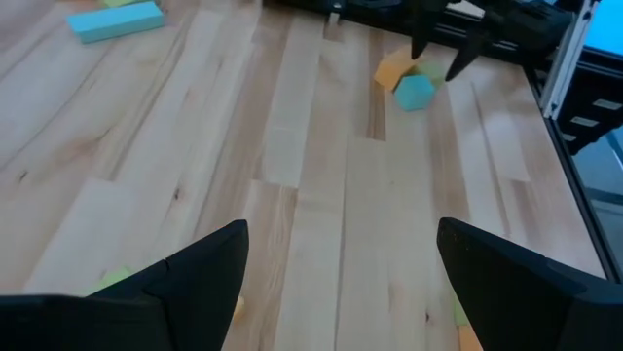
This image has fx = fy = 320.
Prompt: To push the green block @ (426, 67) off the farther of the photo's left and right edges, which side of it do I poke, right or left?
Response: Right.

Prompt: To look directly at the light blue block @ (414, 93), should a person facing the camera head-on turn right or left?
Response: Left.

